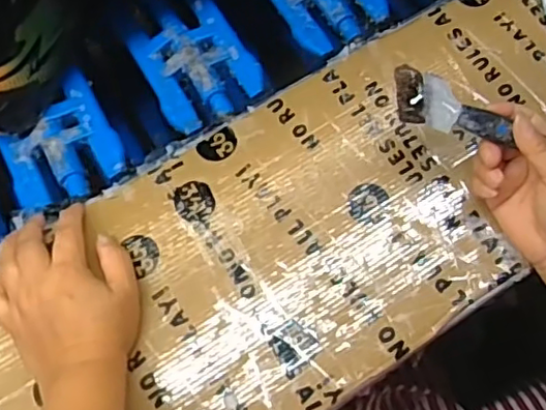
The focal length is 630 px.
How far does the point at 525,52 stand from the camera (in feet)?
1.66

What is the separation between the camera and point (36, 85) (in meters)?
0.58

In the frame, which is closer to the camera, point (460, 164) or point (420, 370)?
point (460, 164)

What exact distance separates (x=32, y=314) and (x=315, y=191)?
214 millimetres

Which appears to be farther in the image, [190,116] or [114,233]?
[190,116]

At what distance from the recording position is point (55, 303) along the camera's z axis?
0.46m

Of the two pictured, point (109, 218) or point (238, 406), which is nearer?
point (238, 406)

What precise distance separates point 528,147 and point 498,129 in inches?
1.02

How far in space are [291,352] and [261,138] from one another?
171 mm

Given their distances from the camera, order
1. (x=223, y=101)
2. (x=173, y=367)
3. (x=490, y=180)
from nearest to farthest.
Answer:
1. (x=490, y=180)
2. (x=173, y=367)
3. (x=223, y=101)

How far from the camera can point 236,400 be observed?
0.47m

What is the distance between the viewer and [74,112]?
1.986 feet

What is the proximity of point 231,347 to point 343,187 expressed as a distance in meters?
0.14

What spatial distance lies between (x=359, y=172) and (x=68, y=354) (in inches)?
9.47

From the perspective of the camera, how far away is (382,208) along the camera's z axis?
48.6 cm

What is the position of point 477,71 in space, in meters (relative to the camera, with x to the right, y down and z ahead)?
(0.175, -0.114, 0.510)

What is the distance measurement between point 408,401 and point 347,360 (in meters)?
0.23

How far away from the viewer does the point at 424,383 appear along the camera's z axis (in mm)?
686

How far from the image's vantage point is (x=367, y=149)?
50.3 cm

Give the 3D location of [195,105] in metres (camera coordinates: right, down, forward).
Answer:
(-0.068, -0.093, 0.591)

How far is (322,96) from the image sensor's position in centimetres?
52.4

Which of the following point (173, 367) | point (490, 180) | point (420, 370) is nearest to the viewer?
point (490, 180)

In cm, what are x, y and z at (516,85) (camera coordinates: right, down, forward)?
(20.6, -10.1, 50.0)
